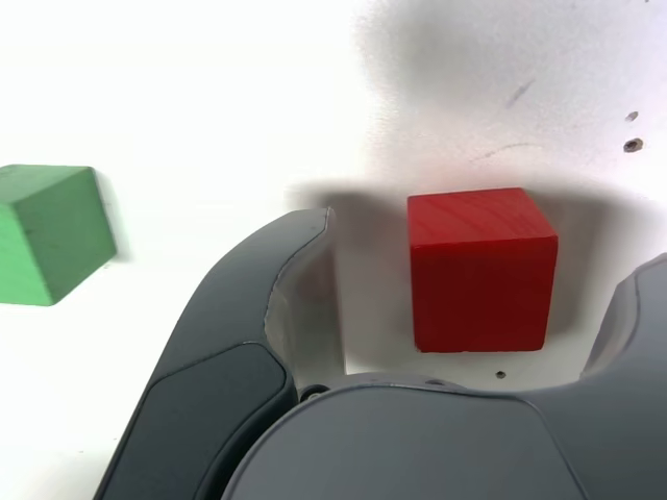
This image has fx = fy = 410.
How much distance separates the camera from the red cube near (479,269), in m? 0.113 meters
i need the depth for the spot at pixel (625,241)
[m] 0.146 meters
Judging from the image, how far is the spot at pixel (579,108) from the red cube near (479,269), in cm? 6.4 centimeters
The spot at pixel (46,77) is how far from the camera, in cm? 14.7 centimeters
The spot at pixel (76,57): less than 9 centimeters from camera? no
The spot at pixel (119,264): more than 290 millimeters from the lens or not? no
